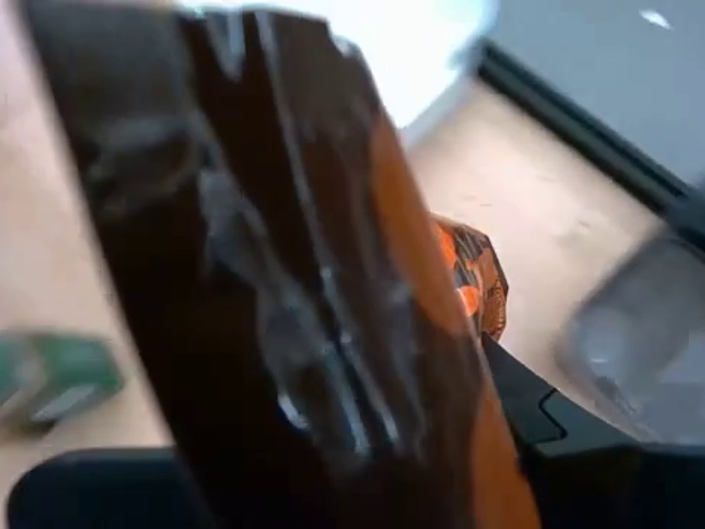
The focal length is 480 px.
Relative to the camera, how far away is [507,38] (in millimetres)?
358

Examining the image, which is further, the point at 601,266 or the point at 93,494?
the point at 601,266

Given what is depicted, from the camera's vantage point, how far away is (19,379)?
0.27 meters

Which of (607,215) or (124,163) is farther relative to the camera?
(607,215)

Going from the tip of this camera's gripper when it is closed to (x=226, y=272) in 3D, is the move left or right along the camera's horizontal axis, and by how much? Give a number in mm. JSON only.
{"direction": "left", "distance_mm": 32}

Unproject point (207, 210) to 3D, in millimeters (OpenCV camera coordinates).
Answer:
(-17, -6, 57)

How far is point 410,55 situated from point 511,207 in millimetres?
126

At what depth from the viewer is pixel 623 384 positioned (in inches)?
11.51

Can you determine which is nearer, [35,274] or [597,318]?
[597,318]

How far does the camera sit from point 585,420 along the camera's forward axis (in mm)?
62

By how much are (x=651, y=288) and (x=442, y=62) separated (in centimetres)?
20.3

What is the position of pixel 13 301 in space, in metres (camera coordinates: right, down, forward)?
(-0.265, 0.029, 0.388)

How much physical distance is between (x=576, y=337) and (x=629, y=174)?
4.66 inches

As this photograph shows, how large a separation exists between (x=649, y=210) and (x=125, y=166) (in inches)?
13.84

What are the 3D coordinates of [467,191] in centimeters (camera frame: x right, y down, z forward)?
(8.5, -5.3, 34.4)

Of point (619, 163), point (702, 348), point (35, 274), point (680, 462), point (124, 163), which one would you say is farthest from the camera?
point (35, 274)

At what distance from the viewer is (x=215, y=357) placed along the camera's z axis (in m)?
0.05

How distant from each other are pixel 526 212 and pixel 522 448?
0.978 ft

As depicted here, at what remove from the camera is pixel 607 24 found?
35.0 centimetres

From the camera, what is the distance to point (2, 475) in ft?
1.17

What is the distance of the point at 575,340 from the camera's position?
0.31 metres

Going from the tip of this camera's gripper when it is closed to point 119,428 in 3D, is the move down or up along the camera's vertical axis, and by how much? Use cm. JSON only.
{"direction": "down", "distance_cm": 9.8}

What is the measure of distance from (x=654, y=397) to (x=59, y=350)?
1.248ft

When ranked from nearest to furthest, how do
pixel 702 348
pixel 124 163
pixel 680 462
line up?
pixel 680 462
pixel 124 163
pixel 702 348

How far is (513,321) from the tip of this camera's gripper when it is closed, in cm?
22.9

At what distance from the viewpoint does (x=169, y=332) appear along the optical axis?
0.178 feet

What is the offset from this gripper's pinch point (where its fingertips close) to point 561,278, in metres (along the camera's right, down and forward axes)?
(0.126, -0.010, 0.210)
